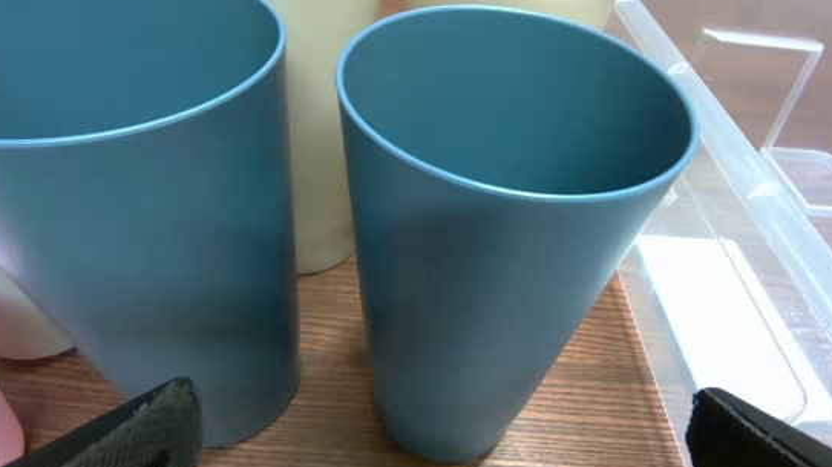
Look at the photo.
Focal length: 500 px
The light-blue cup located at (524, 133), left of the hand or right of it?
right

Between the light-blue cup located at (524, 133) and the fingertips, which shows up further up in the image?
the light-blue cup located at (524, 133)

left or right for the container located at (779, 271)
right

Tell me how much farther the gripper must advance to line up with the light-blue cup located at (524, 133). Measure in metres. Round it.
0.10 m

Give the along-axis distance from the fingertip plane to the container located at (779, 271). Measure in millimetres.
73 mm

